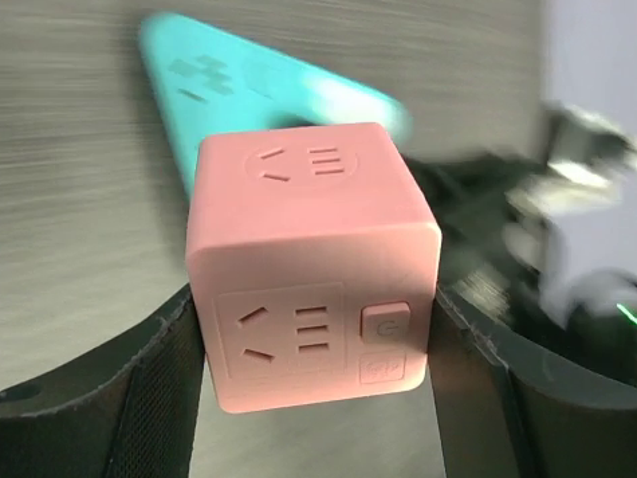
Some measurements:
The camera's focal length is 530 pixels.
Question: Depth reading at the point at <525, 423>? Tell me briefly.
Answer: 7.8 centimeters.

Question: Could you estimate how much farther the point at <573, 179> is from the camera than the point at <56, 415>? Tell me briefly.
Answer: About 20.5 centimeters.

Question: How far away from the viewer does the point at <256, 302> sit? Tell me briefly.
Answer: The camera is 12.5 centimeters from the point at <256, 302>.

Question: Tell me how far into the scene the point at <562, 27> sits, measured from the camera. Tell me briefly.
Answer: Roughly 61.5 centimeters.

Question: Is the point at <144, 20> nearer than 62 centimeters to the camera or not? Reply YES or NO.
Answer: YES.

